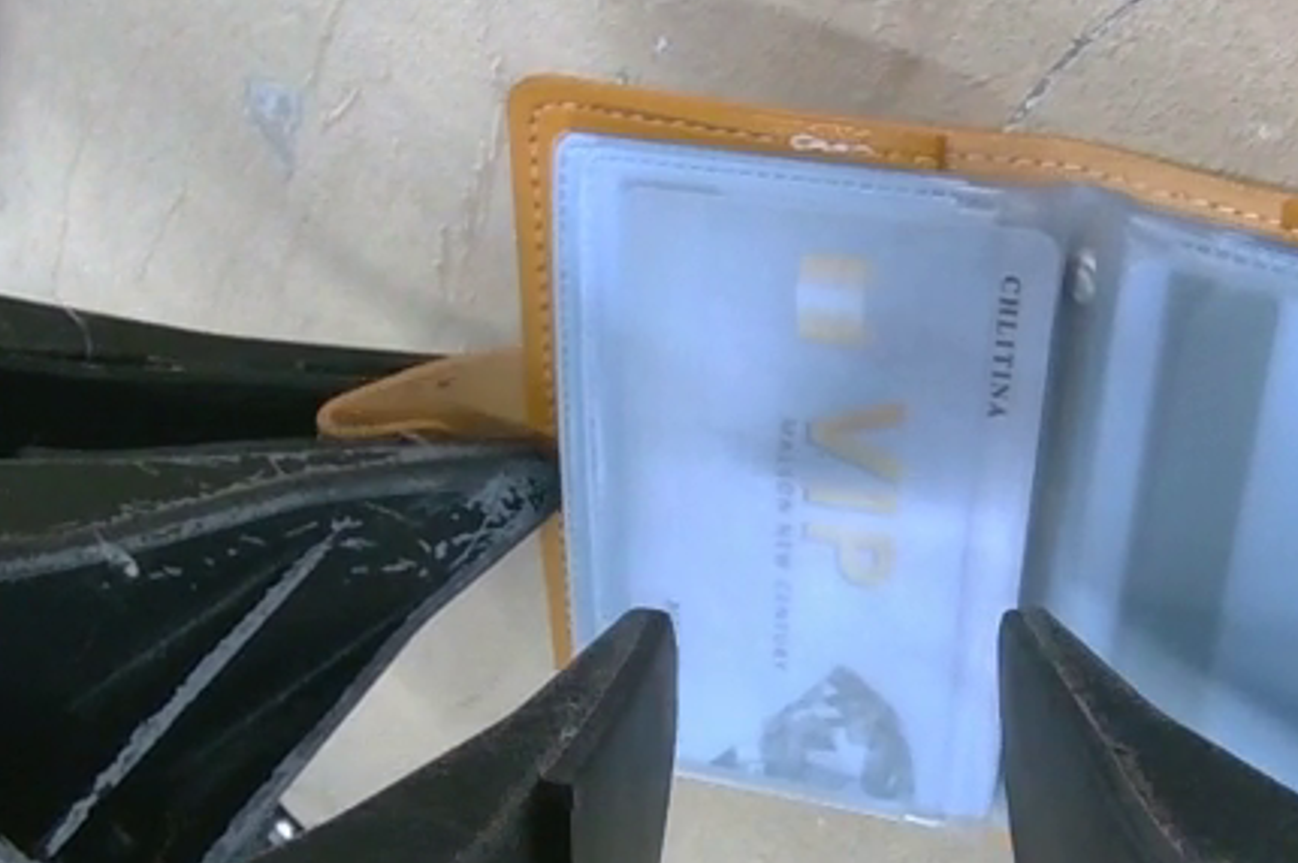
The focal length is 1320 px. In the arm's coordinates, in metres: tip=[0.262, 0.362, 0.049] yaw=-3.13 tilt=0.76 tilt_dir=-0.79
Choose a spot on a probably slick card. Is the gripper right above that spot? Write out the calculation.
Probably slick card: pixel (801, 303)
Where the gripper would land: (930, 566)
Error right in the image ≈ -0.016 m
Error up in the image ≈ 0.032 m
Image right, in the arm's axes = (cos(yaw), sin(yaw)) = (cos(-3.13), sin(-3.13)) = (-1.000, -0.012)
Image up, in the arm's axes = (-sin(yaw), cos(yaw)) = (0.012, -1.000)
Move = error right × image right + error up × image up = -0.016 × (-1.000, -0.012) + 0.032 × (0.012, -1.000) = (0.016, -0.032) m
New position = tip + move = (0.262, 0.362) + (0.016, -0.032) = (0.278, 0.330) m
Length of the move = √(0.016² + (-0.032)²) = 0.036 m
Lined up (within 0.02 m)? 0.036 ≥ 0.02, so no
